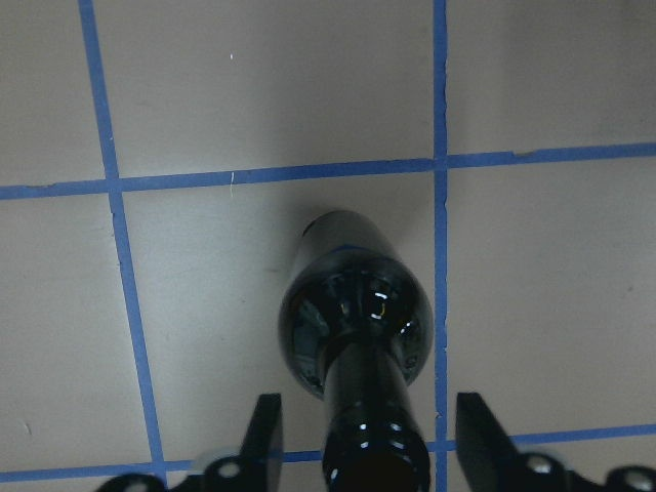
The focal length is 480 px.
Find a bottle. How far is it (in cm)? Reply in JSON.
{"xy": [356, 320], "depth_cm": 19.3}
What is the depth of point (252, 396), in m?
0.391
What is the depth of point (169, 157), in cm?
34.5
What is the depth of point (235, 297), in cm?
37.1
